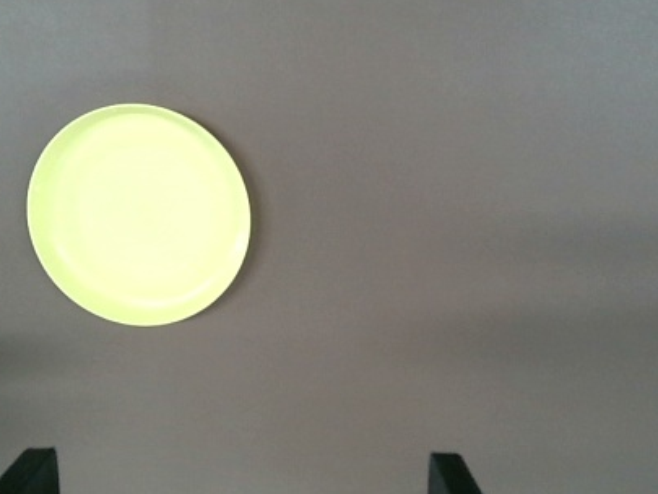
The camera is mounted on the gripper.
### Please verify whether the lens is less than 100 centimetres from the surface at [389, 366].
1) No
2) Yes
2

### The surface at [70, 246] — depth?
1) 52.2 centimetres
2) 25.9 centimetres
1

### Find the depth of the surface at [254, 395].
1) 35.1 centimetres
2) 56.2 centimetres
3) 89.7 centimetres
2

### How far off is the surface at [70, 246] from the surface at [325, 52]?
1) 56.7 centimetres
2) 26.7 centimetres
2

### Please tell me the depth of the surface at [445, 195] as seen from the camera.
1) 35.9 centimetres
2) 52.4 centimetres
2

